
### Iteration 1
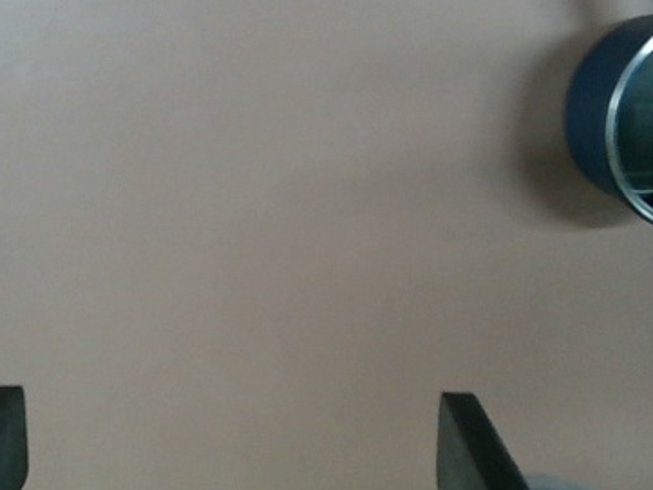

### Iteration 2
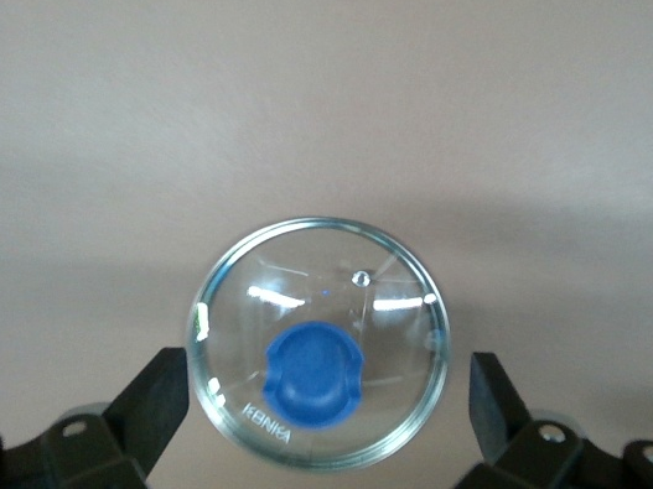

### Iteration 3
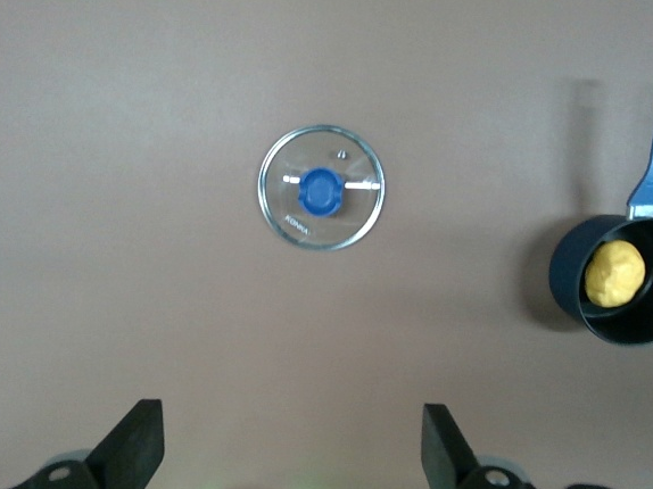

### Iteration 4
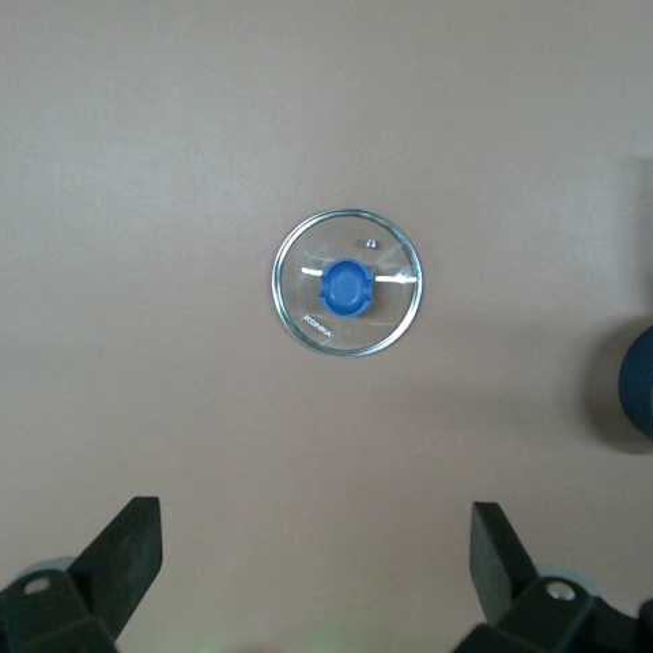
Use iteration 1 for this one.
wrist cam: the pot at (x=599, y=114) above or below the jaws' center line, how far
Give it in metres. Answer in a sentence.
I'd say 0.070 metres up.
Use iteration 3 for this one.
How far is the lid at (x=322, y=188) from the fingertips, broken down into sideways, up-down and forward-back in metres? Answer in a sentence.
You'd move 0.012 metres to the right, 0.120 metres up and 0.406 metres forward.
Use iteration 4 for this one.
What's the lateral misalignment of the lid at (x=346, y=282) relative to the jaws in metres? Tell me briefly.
Roughly 0.006 metres to the right for the lid at (x=346, y=282).
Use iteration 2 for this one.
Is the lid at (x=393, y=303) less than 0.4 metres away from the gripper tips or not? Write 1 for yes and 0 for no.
1
